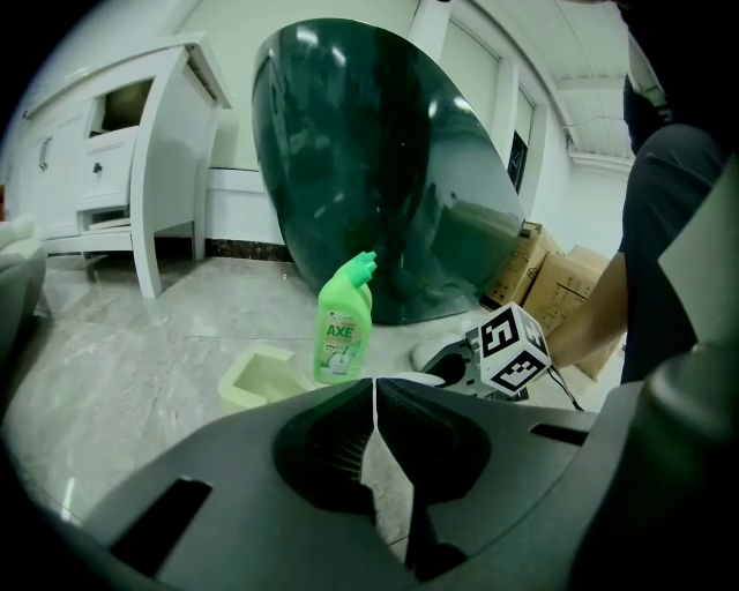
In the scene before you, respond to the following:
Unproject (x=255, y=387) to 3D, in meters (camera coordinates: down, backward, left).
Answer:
(0.114, -0.177, 0.143)

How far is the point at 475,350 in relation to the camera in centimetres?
22.1

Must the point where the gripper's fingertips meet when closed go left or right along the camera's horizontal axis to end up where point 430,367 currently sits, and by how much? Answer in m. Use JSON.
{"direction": "right", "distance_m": 0.094}

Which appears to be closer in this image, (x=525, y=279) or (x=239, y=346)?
(x=239, y=346)

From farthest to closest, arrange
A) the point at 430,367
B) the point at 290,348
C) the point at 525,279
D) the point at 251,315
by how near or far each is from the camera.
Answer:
the point at 525,279
the point at 251,315
the point at 290,348
the point at 430,367

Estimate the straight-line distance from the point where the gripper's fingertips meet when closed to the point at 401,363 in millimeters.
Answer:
310

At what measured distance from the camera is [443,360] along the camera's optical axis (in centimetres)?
27.7

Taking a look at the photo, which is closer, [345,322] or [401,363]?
[345,322]

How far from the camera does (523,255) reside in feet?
2.374

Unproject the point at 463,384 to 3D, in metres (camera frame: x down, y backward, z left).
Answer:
(0.127, -0.213, -0.130)

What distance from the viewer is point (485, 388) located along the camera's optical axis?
18.5cm

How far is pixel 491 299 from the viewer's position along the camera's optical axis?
89.2 cm

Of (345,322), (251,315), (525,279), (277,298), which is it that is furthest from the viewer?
(525,279)

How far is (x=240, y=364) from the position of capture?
16.9 cm

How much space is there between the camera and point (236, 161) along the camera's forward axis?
0.625 metres

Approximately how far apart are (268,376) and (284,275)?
0.579m

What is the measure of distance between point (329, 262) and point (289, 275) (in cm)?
39.7

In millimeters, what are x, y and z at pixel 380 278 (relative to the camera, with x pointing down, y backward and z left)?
(-39, -405, -21)

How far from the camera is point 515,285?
0.769 meters

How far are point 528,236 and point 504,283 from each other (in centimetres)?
28.5

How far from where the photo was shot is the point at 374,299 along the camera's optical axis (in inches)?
17.56

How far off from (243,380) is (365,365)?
25.0cm

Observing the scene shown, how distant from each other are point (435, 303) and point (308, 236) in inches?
17.16

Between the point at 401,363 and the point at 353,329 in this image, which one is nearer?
the point at 353,329

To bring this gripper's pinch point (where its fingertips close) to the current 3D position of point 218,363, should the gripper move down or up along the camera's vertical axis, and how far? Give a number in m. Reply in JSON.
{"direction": "down", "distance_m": 0.075}

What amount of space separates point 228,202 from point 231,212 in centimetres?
5.2

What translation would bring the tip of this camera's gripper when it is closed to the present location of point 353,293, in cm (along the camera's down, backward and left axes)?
(-5.6, -12.7, 3.2)
